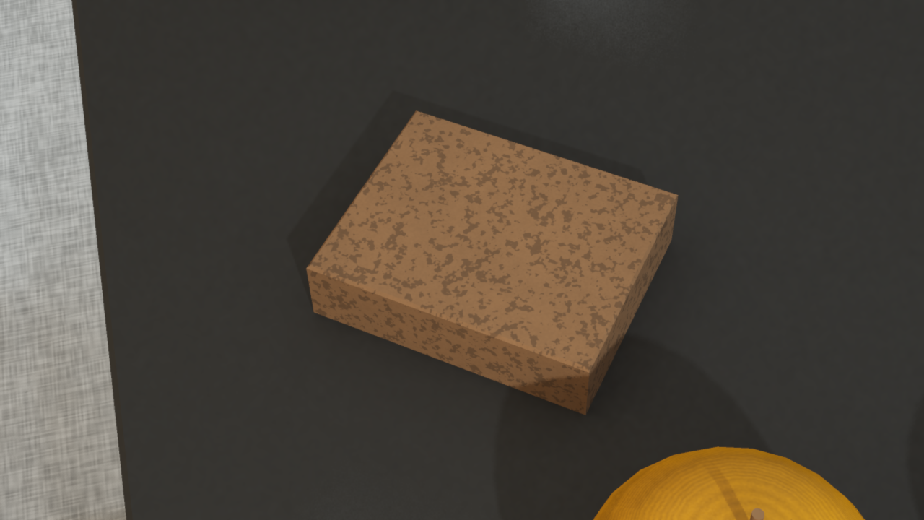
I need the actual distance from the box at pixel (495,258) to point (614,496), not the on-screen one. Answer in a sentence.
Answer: They're about 98 millimeters apart.
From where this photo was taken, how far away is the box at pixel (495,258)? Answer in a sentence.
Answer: It's 382 millimeters away.
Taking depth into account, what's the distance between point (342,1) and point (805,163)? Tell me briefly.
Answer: Around 172 millimeters, point to point.
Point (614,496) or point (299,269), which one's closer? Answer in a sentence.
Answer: Point (614,496) is in front.
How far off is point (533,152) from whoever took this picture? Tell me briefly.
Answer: Maybe 408 millimeters.
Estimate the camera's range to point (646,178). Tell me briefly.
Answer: 430 millimeters or so.
